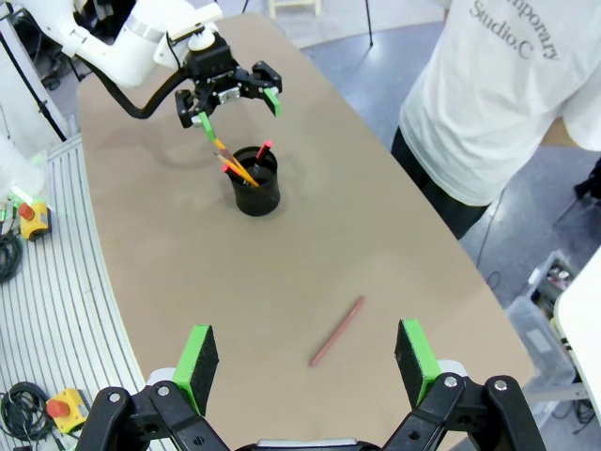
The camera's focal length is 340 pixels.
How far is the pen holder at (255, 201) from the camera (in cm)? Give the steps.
Physical size: about 12.0 cm
Edge pixels: (250, 146), (255, 215)
Size in the image = sqrt((255 - 250)^2 + (215 - 146)^2) = 69 px
Depth = focal length * physical size / size in the image = 340 * 12.0 / 69 = 59.1 cm
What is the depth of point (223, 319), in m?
0.53
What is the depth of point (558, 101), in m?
0.44
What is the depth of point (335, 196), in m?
0.63
